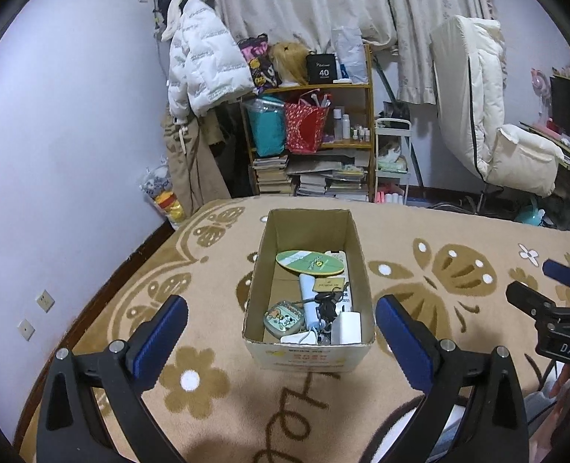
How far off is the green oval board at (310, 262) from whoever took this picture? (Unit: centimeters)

39.4cm.

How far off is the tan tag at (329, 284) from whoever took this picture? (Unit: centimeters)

It's 34.3cm away.

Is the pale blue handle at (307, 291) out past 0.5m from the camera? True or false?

false

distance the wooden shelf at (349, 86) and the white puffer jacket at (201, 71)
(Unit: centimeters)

Somewhere around 67.0cm.

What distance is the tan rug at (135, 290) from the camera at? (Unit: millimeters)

Roughly 424mm from the viewpoint.

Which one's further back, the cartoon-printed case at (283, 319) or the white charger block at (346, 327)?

The cartoon-printed case is deeper.

